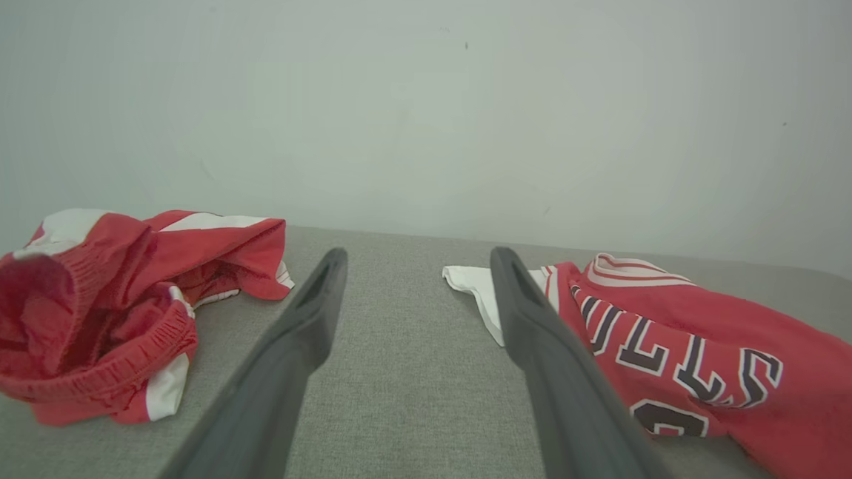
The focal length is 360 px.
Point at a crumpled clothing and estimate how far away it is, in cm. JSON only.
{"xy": [104, 309], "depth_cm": 22.1}
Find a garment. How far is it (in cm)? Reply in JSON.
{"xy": [688, 345], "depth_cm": 21.8}
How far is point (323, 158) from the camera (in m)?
0.576
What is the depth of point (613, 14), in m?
0.500
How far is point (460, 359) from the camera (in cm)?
26.8
